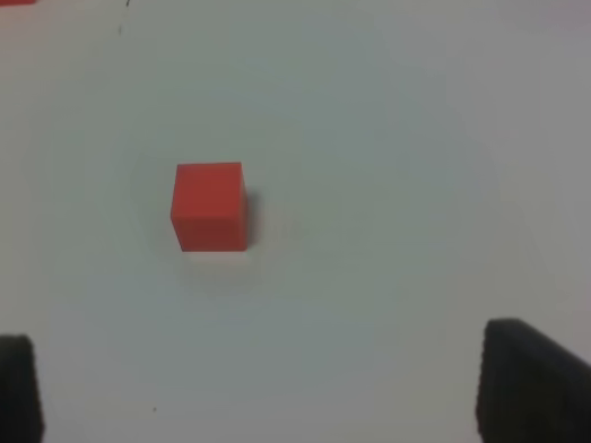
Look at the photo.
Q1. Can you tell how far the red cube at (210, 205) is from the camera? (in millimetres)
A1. Maybe 395 millimetres.

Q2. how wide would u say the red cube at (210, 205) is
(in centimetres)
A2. My estimate is 4.5 centimetres.

